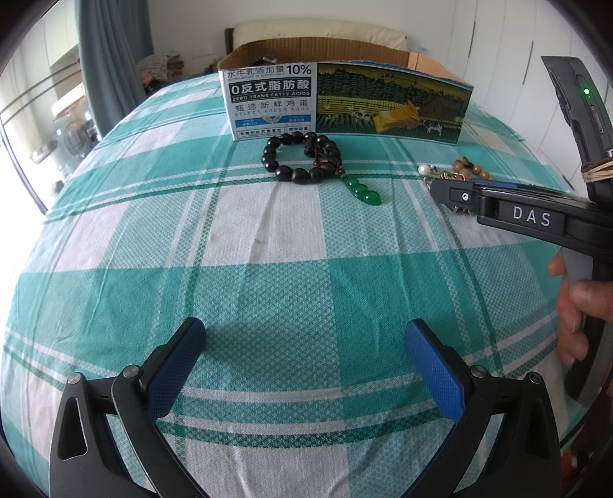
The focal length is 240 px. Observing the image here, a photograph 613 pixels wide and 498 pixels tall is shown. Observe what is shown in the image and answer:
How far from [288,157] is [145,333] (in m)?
0.18

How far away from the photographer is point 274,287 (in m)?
0.12

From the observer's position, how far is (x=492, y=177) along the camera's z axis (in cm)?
18.4

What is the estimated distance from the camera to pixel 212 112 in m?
0.28

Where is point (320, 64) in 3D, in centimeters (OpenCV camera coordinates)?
(1.4, -16.7, 16.0)

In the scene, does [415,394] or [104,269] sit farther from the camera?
[104,269]

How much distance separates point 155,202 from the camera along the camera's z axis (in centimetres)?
16.7

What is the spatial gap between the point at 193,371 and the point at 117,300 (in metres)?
0.07

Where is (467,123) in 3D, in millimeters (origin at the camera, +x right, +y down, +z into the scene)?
(285, -228, 293)

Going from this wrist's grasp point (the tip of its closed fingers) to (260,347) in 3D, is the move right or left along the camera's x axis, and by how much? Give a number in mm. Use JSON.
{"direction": "left", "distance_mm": 21}

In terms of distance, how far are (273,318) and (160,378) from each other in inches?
2.49

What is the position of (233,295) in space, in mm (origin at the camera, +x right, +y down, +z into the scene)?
(-38, 22, 121)

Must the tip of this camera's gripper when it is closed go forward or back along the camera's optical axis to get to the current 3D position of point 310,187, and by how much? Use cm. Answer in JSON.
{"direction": "forward", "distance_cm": 4.2}

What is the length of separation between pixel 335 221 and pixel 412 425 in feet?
0.42

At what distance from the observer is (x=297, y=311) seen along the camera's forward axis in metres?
0.12

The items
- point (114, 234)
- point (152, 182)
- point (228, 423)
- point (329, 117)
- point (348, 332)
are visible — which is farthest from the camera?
point (329, 117)

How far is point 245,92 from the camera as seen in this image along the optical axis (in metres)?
0.18

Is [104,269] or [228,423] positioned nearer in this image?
[228,423]

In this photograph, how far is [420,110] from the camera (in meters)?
0.20

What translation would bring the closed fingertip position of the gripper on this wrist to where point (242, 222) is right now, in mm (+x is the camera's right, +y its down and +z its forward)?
(-41, -56, 22)

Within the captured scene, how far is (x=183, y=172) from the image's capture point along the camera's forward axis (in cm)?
19.0

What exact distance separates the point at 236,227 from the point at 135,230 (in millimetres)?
88

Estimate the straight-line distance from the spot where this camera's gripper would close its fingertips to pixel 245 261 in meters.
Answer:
0.05

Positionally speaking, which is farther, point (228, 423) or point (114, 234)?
point (114, 234)

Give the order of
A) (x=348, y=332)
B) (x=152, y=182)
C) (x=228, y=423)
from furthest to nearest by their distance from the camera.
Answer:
(x=152, y=182), (x=348, y=332), (x=228, y=423)

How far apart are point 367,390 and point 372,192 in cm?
13.0

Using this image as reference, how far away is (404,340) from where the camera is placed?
10.4 centimetres
